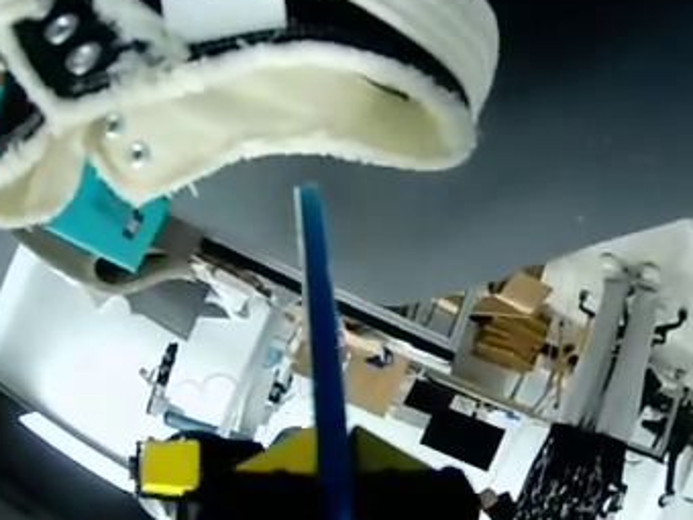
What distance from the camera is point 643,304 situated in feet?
5.312

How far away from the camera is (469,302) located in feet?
4.964

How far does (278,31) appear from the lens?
107mm

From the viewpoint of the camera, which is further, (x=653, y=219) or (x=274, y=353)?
(x=274, y=353)

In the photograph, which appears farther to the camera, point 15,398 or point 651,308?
point 15,398

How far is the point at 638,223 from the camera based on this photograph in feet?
0.653

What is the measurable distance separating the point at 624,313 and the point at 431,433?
1.984 m

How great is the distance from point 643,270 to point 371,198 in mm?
1915

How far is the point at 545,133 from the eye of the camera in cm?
17.8

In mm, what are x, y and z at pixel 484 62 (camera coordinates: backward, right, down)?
(-132, 48, -68)

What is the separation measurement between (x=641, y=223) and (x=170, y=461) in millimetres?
268

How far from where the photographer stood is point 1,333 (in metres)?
3.410

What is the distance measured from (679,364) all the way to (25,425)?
5.806m

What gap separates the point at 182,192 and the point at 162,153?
51.6 cm

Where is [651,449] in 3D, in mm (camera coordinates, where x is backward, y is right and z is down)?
(-2524, 2452, 1491)

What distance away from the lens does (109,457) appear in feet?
10.954

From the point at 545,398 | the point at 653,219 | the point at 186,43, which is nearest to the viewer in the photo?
the point at 186,43

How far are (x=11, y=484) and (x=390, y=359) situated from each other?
390.3cm

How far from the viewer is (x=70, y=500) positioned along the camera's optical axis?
2.890 meters

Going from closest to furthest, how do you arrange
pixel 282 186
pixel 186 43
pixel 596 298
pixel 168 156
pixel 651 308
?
pixel 186 43 → pixel 168 156 → pixel 282 186 → pixel 651 308 → pixel 596 298

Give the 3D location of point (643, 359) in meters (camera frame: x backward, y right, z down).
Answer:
(-1.513, 1.307, 0.430)

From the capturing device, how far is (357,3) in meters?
0.111

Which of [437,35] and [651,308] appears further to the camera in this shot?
[651,308]
